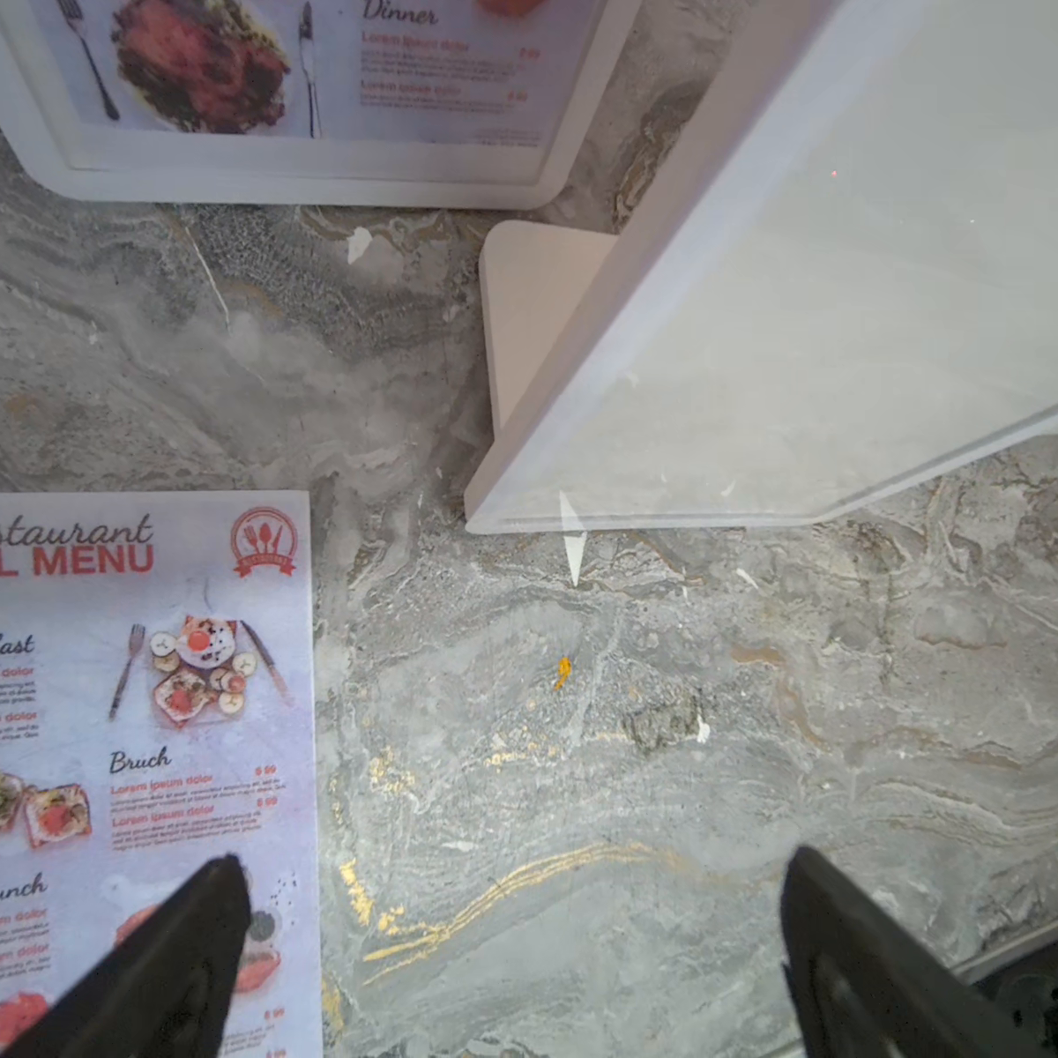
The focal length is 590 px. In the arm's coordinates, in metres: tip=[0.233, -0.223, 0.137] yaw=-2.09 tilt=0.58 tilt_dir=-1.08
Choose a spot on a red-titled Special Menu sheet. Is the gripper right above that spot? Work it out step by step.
Red-titled Special Menu sheet: pixel (47, 692)
Where the gripper would land: (397, 698)
Gap right in the image ≈ -0.104 m
Gap up in the image ≈ 0.009 m
Image right, in the arm's axes = (cos(yaw), sin(yaw)) = (cos(-2.09), sin(-2.09)) = (-0.496, -0.868)
Image up, in the arm's axes = (-sin(yaw), cos(yaw)) = (0.868, -0.496)
Move = gap right · image right + gap up · image up = -0.104 · (-0.496, -0.868) + 0.009 · (0.868, -0.496) = (0.059, 0.086) m
New position = tip + move = (0.233, -0.223) + (0.059, 0.086) = (0.292, -0.137) m
Distance to move = √(0.059² + 0.086²) = 0.104 m
Lined up (within 0.02 m)? 0.104 ≥ 0.02, so no
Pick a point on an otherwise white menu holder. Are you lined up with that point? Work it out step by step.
Otherwise white menu holder: pixel (976, 214)
Where the gripper would land: (397, 698)
Gap right in the image ≈ 0.066 m
Gap up in the image ≈ 0.096 m
Image right, in the arm's axes = (cos(yaw), sin(yaw)) = (cos(-2.09), sin(-2.09)) = (-0.496, -0.868)
Image up, in the arm's axes = (-sin(yaw), cos(yaw)) = (0.868, -0.496)
Move = gap right · image right + gap up · image up = 0.066 · (-0.496, -0.868) + 0.096 · (0.868, -0.496) = (0.051, -0.105) m
New position = tip + move = (0.233, -0.223) + (0.051, -0.105) = (0.284, -0.328) m
Distance to move = √(0.051² + (-0.105)²) = 0.117 m
Lined up (within 0.02 m)? 0.117 ≥ 0.02, so no
